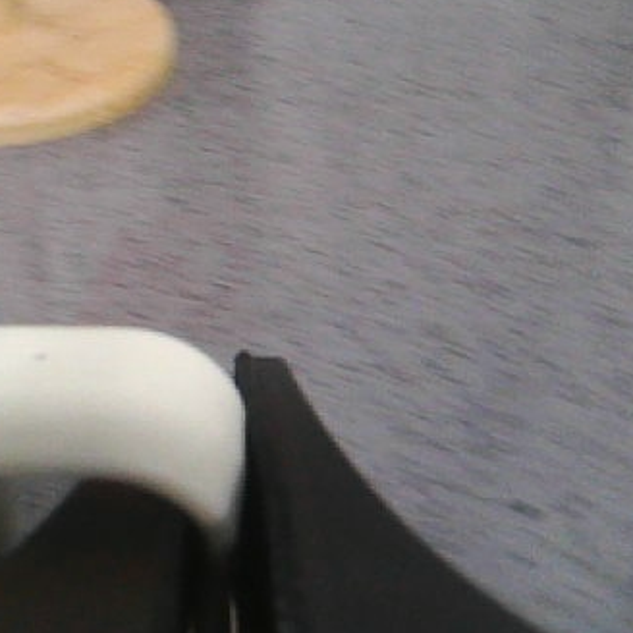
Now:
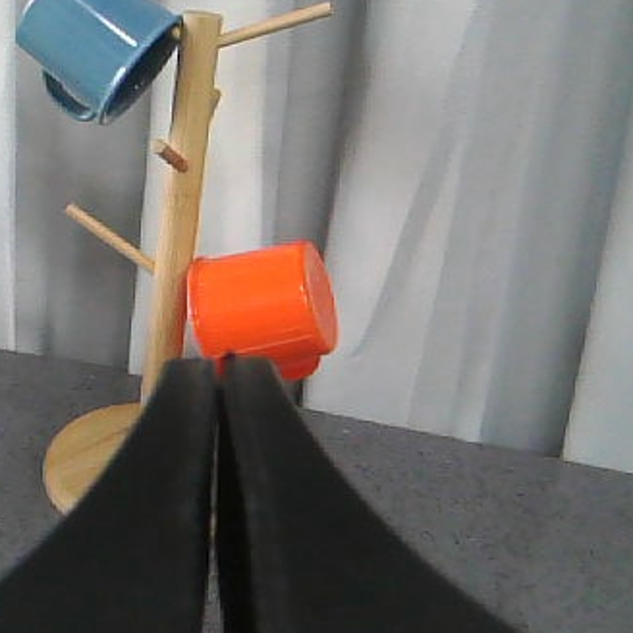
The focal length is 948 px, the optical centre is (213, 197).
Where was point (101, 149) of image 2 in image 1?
out of view
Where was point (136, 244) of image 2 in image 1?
out of view
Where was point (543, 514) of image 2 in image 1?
out of view
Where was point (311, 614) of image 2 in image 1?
on the gripper
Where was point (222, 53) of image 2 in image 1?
out of view
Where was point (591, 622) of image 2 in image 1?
out of view
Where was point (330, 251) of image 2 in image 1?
out of view
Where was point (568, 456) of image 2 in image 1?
out of view
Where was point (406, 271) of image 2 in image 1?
out of view
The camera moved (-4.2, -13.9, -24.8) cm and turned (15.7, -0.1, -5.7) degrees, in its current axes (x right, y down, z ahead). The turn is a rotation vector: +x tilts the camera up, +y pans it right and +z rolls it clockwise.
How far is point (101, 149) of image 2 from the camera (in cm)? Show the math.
Same point in image 1: out of view, so can't triangulate
Depth ≈ 70.0 cm
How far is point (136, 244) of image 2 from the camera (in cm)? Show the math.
Same point in image 1: out of view, so can't triangulate
Depth ≈ 71.8 cm
